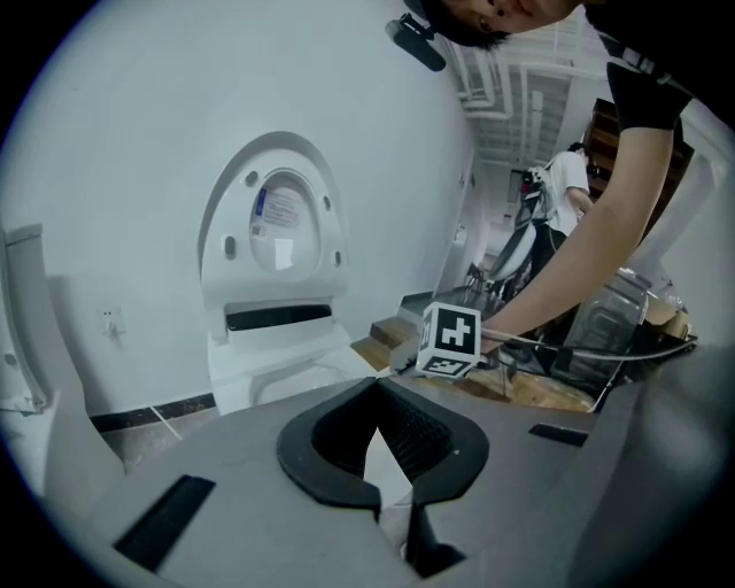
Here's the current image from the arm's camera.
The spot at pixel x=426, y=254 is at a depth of 160.4 centimeters.
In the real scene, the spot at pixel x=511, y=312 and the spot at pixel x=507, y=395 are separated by 92.8 centimeters, point to point.
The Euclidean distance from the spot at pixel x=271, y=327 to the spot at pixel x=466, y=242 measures 318.2 centimeters.
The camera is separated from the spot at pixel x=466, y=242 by 274.9 centimeters.
